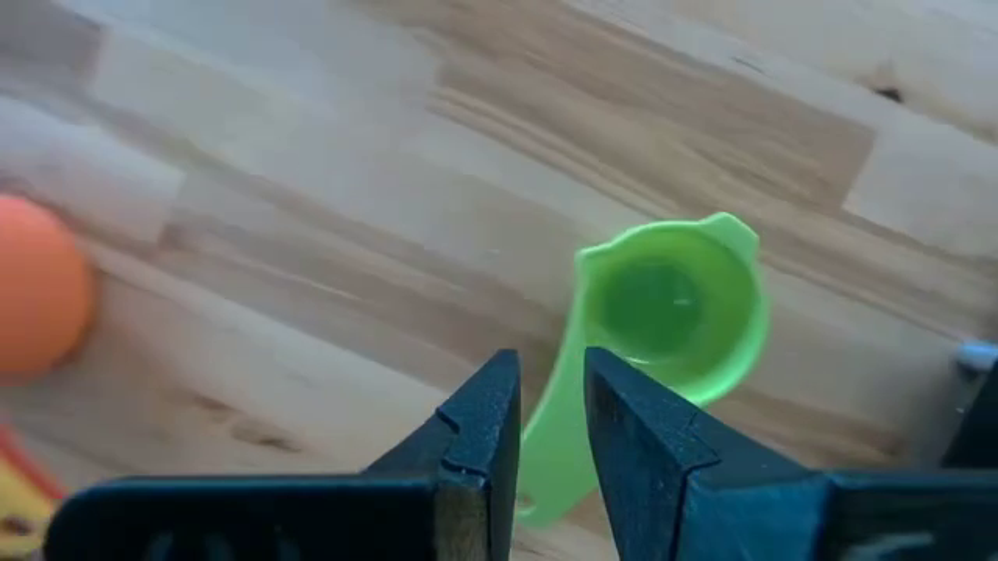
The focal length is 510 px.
### Looking at the image, how far left or right of the fingertips is the green cup at <671, 312>?
2.0 inches right

### Report the distance the green cup at <671, 312> lies ahead of the fingertips along the gripper's heading.
3.1 inches

